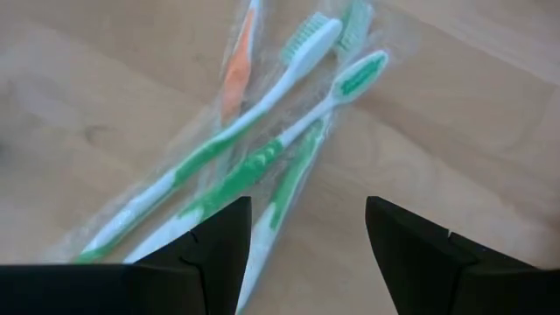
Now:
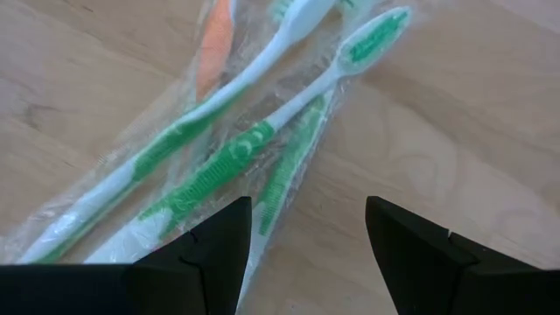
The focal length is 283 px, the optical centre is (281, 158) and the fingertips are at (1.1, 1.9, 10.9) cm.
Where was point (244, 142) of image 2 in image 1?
[260, 156]
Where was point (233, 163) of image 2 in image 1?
[251, 172]
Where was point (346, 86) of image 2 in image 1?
[339, 112]
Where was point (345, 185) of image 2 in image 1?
[339, 189]
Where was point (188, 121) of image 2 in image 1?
[217, 140]
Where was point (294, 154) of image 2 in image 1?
[298, 165]
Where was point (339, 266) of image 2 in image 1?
[338, 255]
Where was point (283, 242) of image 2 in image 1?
[290, 235]
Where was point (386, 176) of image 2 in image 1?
[374, 181]
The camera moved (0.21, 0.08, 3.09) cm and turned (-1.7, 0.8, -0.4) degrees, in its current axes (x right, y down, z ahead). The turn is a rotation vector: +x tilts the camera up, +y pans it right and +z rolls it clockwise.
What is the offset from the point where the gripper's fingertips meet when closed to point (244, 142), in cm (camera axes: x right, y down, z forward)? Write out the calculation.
In image 1: (260, 156)
Lens distortion: small
Without the rotation = (260, 156) rotated by (1.7, -0.8, 0.4) degrees = (256, 147)
Shift in x = 256 - 244 = 12 px
Pixels from centre = 256 - 281 = -25 px
Depth = (focal length * move right - pixels from centre * move ahead) / shift = (283 * 0.21 - (-25) * 3.09) / 12 = (59.43 - (-77.25)) / 12 = 136.68 / 12 = 11.4 cm
Right of the camera = (x - centre x) * depth / focal length = (244 - 281) * 11.4 / 283 = -1.5 cm
Down from the camera = (y - centre y) * depth / focal length = (142 - 158) * 11.4 / 283 = -0.6 cm
From the fingertips = (right, down, depth) - fingertips = (-1.5, -0.6, 11.4) - (1.1, 1.9, 10.9) = (-2.6, -2.5, 0.5) cm
Would closing now pinch that exact spot? no
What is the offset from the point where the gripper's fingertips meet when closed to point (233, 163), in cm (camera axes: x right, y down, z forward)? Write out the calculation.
In image 1: (251, 172)
Lens distortion: small
Without the rotation = (251, 172) rotated by (1.7, -0.8, 0.4) degrees = (247, 163)
Shift in x = 247 - 233 = 14 px
Pixels from centre = 247 - 281 = -34 px
Depth = (focal length * move right - pixels from centre * move ahead) / shift = (283 * 0.21 - (-34) * 3.09) / 14 = (59.43 - (-105.06)) / 14 = 164.49 / 14 = 11.7 cm
Right of the camera = (x - centre x) * depth / focal length = (233 - 281) * 11.7 / 283 = -2.0 cm
Down from the camera = (y - centre y) * depth / focal length = (163 - 158) * 11.7 / 283 = 0.2 cm
From the fingertips = (right, down, depth) - fingertips = (-2.0, 0.2, 11.7) - (1.1, 1.9, 10.9) = (-3.1, -1.7, 0.8) cm
Would closing now pinch that exact spot? maybe
